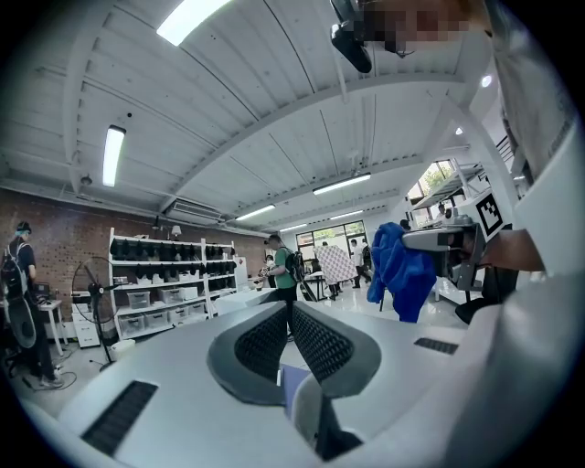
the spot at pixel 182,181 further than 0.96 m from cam yes
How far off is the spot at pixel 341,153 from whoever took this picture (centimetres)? 223.9 cm
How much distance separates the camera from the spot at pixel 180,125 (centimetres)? 117.0 cm
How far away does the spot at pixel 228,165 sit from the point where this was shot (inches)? 85.9 in
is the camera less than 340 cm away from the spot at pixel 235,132 yes
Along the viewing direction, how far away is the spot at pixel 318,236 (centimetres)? 520.2 cm
